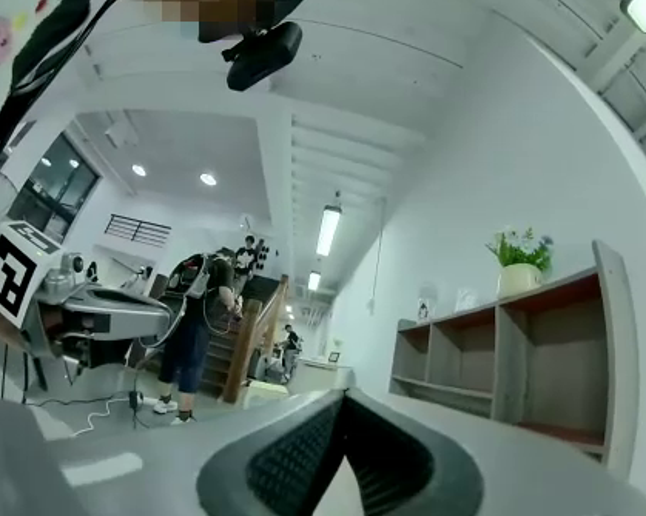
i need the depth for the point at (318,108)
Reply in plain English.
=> 1.66 m.
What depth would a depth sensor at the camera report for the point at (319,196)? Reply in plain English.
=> 2.96 m or so.
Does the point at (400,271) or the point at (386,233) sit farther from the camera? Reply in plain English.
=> The point at (386,233) sits farther back.
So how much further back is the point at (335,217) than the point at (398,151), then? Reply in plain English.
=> I'd say 0.51 m.
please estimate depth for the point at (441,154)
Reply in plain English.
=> I'd say 1.34 m.
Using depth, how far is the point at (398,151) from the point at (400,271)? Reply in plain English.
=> Approximately 1.24 m.
